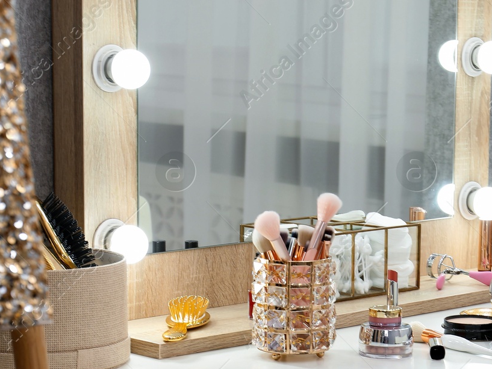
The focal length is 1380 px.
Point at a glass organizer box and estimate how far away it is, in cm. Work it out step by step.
Location: (365, 255)
Edges: (239, 230), (415, 265)
Size in pixels = sqrt((415 - 239)^2 + (265 - 230)^2) = 179 px
Physical size ≈ 23.1 cm
Depth = focal length * physical size / size in pixels = 1380 * 23.1 / 179 = 178.1 cm
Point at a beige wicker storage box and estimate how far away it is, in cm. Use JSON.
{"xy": [82, 321], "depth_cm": 147.9}
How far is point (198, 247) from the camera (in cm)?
172.2
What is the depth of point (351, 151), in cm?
185.9
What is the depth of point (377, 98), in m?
1.886
